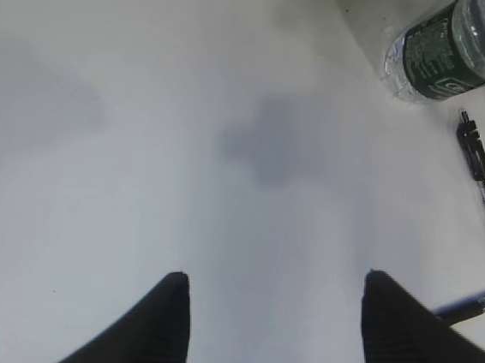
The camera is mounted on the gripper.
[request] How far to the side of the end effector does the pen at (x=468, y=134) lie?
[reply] right by 15.6 cm
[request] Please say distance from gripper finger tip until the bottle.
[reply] roughly 20.1 cm
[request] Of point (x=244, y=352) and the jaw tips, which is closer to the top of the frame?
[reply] the jaw tips
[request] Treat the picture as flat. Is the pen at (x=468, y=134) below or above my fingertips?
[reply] above
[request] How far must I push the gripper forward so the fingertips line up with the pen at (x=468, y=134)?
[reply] roughly 23.6 cm
